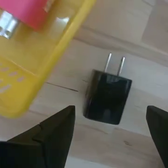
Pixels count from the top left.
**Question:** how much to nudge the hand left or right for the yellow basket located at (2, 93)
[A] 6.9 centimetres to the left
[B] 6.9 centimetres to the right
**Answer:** A

